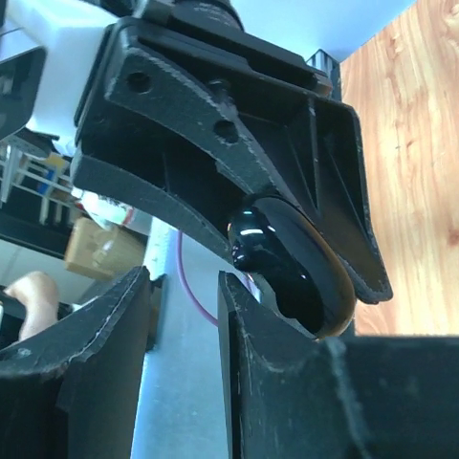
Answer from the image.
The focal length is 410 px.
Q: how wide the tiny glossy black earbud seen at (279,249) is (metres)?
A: 0.021
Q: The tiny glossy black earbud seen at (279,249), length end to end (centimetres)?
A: 4.7
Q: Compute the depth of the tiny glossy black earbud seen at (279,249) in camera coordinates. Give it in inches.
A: 4.8
